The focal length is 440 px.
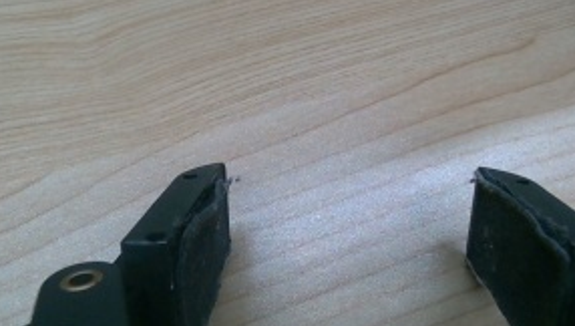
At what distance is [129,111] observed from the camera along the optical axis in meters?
0.132

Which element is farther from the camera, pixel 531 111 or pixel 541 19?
pixel 541 19

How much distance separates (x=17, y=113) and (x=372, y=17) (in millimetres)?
117

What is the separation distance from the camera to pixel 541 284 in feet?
0.221

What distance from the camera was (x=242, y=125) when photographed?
0.420 feet

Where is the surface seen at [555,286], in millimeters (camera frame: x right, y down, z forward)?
(41, 19, 64)

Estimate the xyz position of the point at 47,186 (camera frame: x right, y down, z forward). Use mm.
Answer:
(-64, 6, 119)

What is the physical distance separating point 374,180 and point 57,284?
0.080 m

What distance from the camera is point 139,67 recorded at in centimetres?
14.1

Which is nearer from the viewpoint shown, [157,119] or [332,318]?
[332,318]

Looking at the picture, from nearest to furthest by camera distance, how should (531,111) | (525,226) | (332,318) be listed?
(525,226) < (332,318) < (531,111)

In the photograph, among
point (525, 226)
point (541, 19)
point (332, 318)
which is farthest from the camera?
point (541, 19)

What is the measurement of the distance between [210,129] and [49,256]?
0.052m

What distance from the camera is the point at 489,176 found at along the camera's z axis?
86 mm

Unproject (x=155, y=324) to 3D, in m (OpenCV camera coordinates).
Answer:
(-0.020, 0.025, 0.068)

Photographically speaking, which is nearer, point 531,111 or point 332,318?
point 332,318

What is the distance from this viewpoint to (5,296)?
4.08 inches

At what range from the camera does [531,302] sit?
7.0 cm

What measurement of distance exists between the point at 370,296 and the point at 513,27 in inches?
4.26

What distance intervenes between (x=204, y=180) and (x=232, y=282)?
3.1 centimetres

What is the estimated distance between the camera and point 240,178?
0.390ft

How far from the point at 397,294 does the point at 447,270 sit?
0.56 inches

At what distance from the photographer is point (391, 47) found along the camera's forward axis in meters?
0.143
